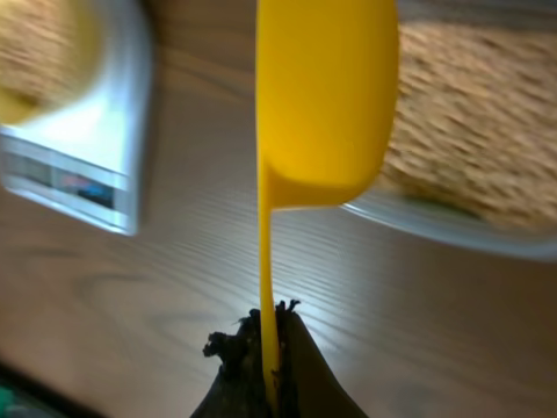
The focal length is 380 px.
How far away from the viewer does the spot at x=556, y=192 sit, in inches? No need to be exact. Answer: ~8in.
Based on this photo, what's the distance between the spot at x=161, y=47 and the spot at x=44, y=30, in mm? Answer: ~87mm.
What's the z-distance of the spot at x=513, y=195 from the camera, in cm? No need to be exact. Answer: ~20cm.
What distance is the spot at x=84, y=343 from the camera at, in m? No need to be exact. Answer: ~0.42m.
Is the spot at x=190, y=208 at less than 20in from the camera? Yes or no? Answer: Yes.
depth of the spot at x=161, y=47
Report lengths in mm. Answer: ~301mm.
